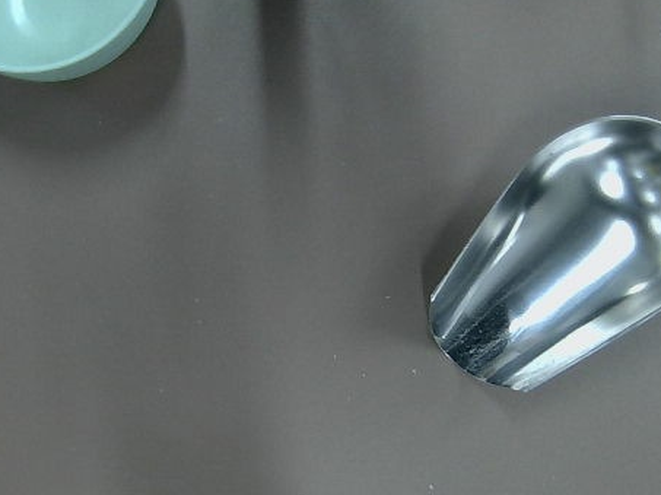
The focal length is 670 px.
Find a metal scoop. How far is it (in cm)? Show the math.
Location: (604, 229)
Opposite edges: (543, 148), (648, 317)
Apparent size = sqrt((648 - 543)^2 + (317 - 148)^2) = 199 px
Real size ≈ 10.0 cm
Depth = focal length * real size / apparent size = 670 * 10.0 / 199 = 33.7 cm
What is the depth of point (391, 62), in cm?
37.6
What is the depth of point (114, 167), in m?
0.387
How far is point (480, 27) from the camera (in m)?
0.372
